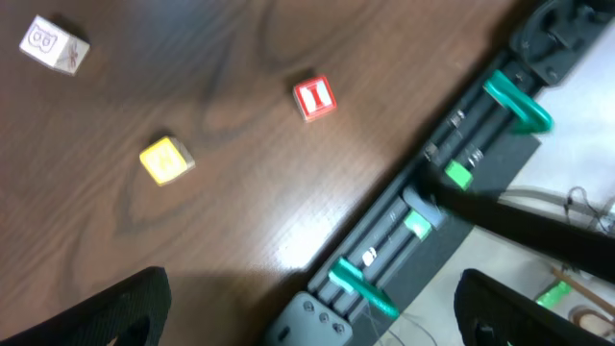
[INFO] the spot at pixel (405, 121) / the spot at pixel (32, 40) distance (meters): 0.332
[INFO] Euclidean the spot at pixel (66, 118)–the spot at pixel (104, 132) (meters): 0.035
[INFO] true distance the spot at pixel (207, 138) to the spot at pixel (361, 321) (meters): 0.240
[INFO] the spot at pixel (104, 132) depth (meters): 0.292
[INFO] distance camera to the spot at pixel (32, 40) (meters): 0.250
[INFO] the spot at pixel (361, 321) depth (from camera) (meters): 0.318
